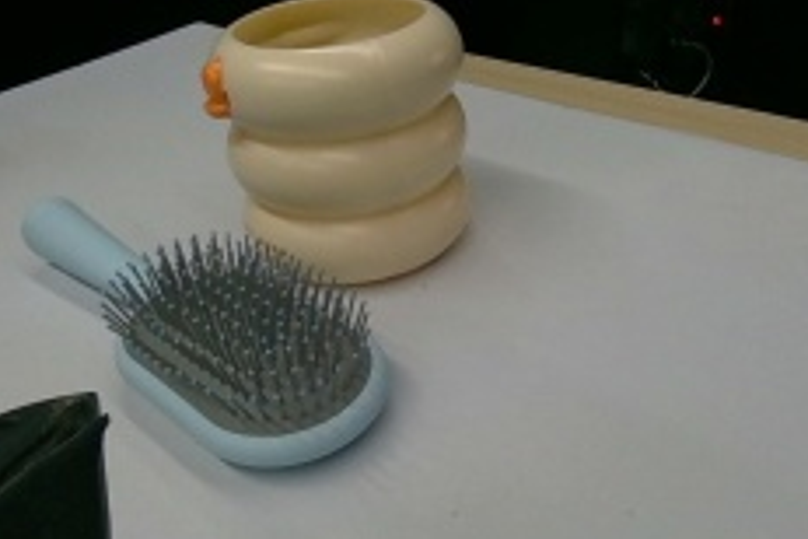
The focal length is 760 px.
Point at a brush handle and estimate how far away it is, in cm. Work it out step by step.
Location: (71, 239)
Edges: (56, 268), (93, 222)
Size in the image = sqrt((93 - 56)**2 + (268 - 222)**2) = 59 px
Physical size ~ 2.7 cm
Depth = focal length * physical size / size in the image = 760 * 2.7 / 59 = 34.8 cm
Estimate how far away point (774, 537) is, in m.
0.210
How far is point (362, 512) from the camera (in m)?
0.232
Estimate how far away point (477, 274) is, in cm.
32.8
